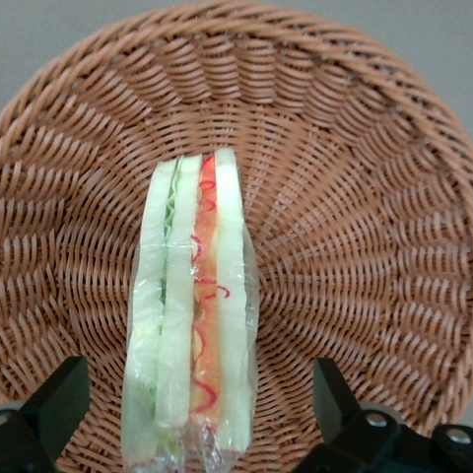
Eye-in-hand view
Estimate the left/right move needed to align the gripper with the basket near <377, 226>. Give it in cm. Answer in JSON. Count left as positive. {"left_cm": -10.2}
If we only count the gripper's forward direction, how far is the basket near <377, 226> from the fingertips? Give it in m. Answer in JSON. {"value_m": 0.079}
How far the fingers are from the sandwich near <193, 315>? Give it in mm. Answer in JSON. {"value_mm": 25}
